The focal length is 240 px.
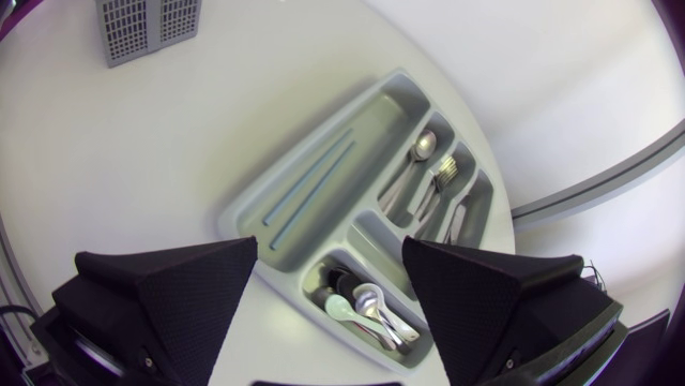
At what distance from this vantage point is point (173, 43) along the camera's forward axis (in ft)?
0.812

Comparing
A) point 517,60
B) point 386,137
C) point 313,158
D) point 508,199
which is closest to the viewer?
point 313,158

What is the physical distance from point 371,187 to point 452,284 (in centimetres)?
19.0

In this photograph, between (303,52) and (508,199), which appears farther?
(508,199)

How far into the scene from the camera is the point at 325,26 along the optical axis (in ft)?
1.350

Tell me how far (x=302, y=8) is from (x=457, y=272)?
1.712 feet

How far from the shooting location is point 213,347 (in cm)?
6.2

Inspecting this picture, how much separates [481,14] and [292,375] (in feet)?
2.553

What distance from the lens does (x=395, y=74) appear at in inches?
13.49

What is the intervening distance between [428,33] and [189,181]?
656mm

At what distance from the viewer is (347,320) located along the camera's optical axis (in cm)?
21.5

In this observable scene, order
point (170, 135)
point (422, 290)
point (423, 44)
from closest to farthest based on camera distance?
point (422, 290)
point (170, 135)
point (423, 44)

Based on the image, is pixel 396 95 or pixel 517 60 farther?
pixel 517 60

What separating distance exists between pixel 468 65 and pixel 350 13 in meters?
0.347

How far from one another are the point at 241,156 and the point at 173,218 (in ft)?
0.321

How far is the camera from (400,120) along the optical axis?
0.390 meters

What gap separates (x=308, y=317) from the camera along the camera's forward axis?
218mm

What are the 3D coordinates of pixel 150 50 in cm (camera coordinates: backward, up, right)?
(-22.3, 17.4, -24.5)

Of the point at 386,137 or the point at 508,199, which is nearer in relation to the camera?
the point at 386,137

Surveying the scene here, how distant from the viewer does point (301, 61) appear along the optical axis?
0.341 metres

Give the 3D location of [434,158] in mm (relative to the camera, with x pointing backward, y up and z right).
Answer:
(-357, 35, 158)

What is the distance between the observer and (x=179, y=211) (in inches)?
7.80

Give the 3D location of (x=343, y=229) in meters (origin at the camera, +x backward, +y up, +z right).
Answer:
(-0.225, -0.046, 0.010)
